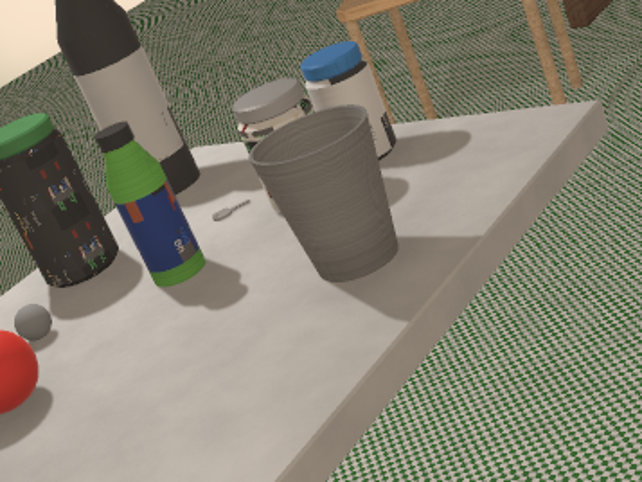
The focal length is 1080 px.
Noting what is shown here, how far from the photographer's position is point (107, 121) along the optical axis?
108.5cm

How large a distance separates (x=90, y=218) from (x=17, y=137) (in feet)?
0.333

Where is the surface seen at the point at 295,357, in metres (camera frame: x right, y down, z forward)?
(-0.017, 0.078, 0.722)

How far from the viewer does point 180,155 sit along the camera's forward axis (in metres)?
1.115

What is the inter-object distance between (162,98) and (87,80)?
80mm

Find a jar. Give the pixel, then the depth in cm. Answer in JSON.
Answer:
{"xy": [49, 200], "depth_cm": 95.6}

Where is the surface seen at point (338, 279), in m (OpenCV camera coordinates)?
(0.013, 0.029, 0.795)

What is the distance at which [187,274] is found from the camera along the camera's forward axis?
906 mm

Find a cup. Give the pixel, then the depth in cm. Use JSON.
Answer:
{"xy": [329, 191], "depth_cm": 75.1}

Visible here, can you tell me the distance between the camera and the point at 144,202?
0.876 metres

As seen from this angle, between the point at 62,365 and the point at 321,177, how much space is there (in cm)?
27.1

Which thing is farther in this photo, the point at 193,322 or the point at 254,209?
the point at 254,209

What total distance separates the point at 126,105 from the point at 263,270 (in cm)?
30.2

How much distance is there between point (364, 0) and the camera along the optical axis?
7.799ft

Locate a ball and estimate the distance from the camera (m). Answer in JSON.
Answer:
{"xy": [33, 322], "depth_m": 0.895}

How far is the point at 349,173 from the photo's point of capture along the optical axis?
75.1 cm

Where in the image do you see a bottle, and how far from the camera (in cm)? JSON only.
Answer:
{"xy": [148, 207], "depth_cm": 87.8}

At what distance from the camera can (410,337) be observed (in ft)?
2.314

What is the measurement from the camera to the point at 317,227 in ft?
2.523
